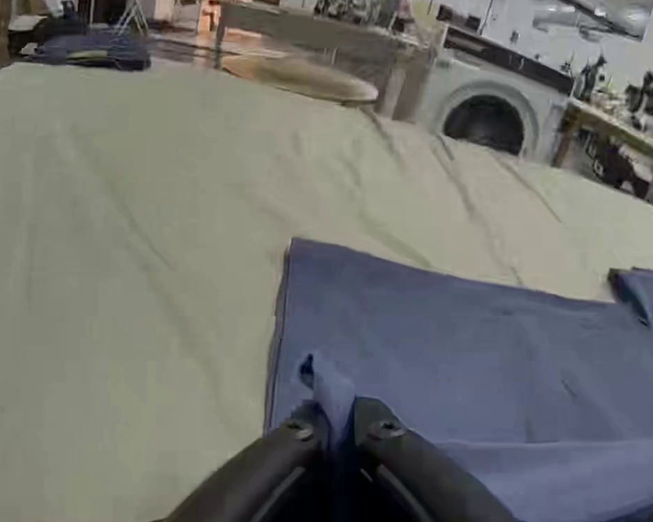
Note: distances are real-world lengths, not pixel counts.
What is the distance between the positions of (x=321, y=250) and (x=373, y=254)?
58 mm

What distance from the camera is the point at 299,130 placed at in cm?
65.1

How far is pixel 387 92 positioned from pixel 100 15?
454.3 centimetres

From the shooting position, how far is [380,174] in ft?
1.92

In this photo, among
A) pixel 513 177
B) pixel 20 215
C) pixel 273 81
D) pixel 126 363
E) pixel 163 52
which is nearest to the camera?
pixel 126 363

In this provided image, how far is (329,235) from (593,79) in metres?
7.13

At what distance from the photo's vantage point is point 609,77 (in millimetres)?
5178

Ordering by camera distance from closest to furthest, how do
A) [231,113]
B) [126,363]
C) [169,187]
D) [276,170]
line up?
[126,363] < [169,187] < [276,170] < [231,113]

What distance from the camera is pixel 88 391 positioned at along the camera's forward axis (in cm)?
21.3

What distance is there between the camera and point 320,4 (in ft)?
4.72

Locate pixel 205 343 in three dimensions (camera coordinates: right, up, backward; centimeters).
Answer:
(-8.5, -5.9, -26.9)

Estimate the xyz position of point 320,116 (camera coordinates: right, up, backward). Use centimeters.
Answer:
(-1.2, 28.8, -75.9)

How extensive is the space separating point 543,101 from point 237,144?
1.32m

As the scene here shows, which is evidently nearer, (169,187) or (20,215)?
(20,215)

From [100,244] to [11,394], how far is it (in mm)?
157

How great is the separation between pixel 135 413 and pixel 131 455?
2.8 centimetres

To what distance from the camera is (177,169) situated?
1.437 feet

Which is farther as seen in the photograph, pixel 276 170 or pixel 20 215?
pixel 276 170

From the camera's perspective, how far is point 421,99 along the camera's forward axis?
138.0 cm

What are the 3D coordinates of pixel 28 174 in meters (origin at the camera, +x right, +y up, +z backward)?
(-0.328, 0.088, -0.352)

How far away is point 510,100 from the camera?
133.5cm

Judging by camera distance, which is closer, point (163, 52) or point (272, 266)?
point (272, 266)

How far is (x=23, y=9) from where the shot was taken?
301.6 centimetres
